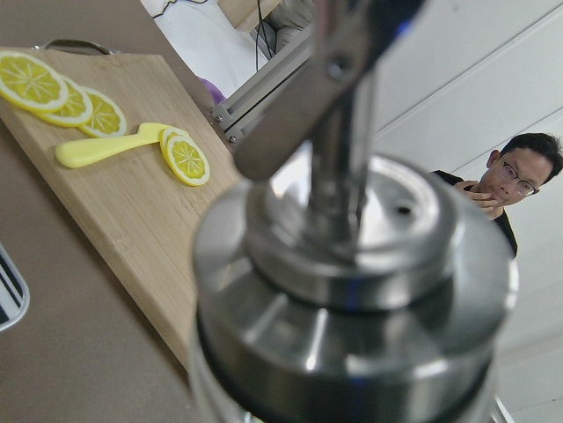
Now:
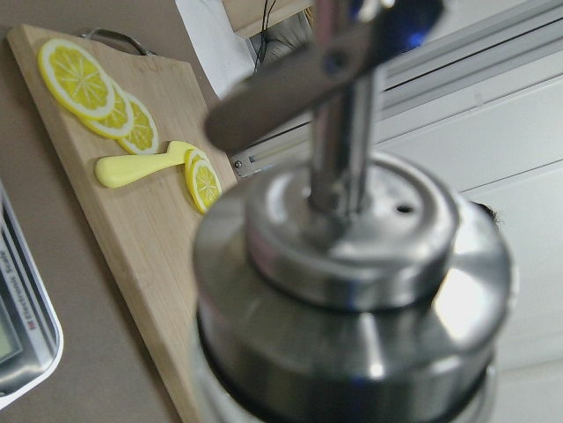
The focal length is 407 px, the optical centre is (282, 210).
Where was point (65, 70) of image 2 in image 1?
[12, 75]
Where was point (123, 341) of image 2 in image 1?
[110, 300]
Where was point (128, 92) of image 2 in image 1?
[87, 86]
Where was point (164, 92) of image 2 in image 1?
[131, 83]
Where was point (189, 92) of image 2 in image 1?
[162, 80]
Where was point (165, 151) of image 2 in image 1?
[136, 132]
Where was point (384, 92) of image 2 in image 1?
hidden
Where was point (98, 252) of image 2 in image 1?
[74, 226]
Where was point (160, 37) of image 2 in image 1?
[128, 38]
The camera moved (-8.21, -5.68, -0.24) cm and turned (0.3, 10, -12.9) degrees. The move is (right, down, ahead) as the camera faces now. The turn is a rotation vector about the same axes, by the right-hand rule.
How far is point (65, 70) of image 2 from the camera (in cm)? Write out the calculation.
Same point in image 1: (12, 75)
Lens distortion: small
With the camera's turn undone = (12, 75) rotated by (-0.3, -10, 12.9) degrees = (-59, -15)
Disparity in x = -59 - 65 = -124 px
Pixels from centre = -59 - 282 = -341 px
Depth = (focal length * move right - pixels from centre * move ahead) / disparity = (407 * (-8.21) - (-341) * (-0.24)) / (-124) = (-3341.47 - 81.84) / (-124) = -3423.31 / (-124) = 27.6 cm
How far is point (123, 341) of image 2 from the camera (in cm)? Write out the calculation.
Same point in image 1: (110, 300)
Lens distortion: small
With the camera's turn undone = (110, 300) rotated by (-0.3, -10, 12.9) degrees = (0, 258)
Disparity in x = 0 - 123 = -123 px
Pixels from centre = 0 - 282 = -282 px
Depth = (focal length * move right - pixels from centre * move ahead) / disparity = (407 * (-8.21) - (-282) * (-0.24)) / (-123) = (-3341.47 - 67.68) / (-123) = -3409.15 / (-123) = 27.7 cm
